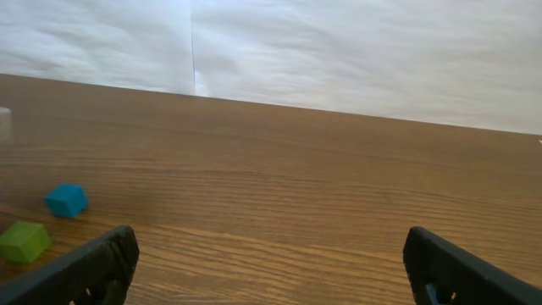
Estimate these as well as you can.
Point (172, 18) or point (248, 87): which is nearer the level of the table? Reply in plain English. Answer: It's point (248, 87).
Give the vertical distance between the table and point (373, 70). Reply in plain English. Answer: Its height is 4.0 in.
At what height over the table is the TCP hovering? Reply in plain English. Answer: The drop is 6.7 in.
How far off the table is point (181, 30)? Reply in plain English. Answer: Its height is 5.6 in.
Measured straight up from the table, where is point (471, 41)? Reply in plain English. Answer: It's 7.0 in up.
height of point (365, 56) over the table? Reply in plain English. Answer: Its height is 5.1 in.
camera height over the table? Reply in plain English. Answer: The camera is at 9.8 in.
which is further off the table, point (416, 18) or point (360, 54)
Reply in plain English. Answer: It's point (416, 18).
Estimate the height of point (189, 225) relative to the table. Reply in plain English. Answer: It's 0.0 in up.
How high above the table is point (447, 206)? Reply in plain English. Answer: It's 0.0 in up.
